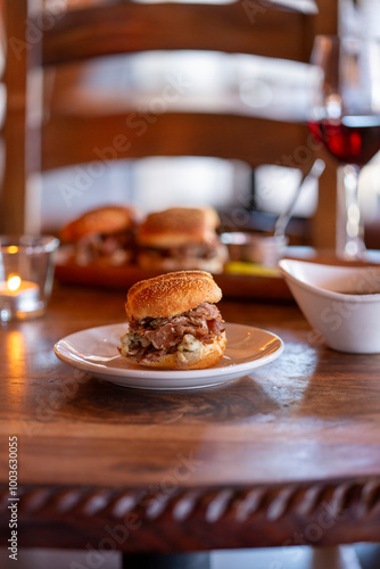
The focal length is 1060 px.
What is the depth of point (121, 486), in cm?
61.2
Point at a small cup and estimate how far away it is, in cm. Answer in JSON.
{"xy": [255, 247], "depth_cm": 115.5}
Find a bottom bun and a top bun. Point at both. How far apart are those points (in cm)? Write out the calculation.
Bottom bun: pixel (189, 357), depth ~ 76.7 cm
Top bun: pixel (171, 294), depth ~ 78.7 cm
Gap in the image plane ~ 4.8 cm
Depth gap = 78.7 - 76.7 = 2.0 cm
Total distance = sqrt(gap in the image plane**2 + depth gap**2) = sqrt(4.8**2 + 2.0**2) = 5.2 cm
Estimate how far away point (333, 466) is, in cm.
63.1
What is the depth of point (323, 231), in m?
1.350
